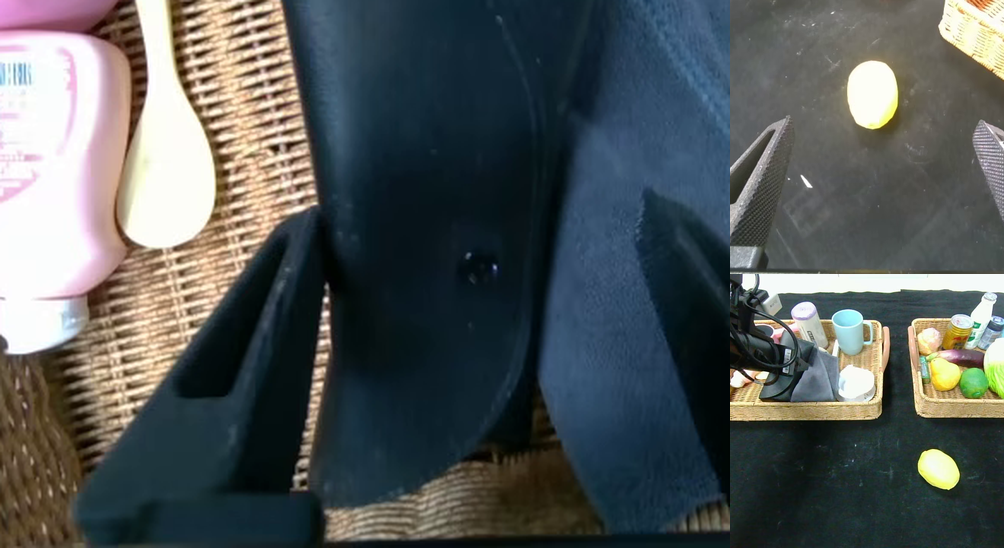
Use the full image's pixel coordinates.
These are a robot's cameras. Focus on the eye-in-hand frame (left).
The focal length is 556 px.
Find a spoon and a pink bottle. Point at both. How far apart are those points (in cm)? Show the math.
Spoon: at (165, 153), depth ≈ 20.8 cm
Pink bottle: at (46, 153), depth ≈ 18.9 cm
Offset across the image ≈ 3.2 cm
Depth offset = 20.8 - 18.9 = 1.9 cm
Straight-line distance = sqrt(offset across the image^2 + depth offset^2) = sqrt(3.2^2 + 1.9^2) = 3.7 cm
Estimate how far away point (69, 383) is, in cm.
22.1
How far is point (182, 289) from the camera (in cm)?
21.6
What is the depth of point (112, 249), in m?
0.203
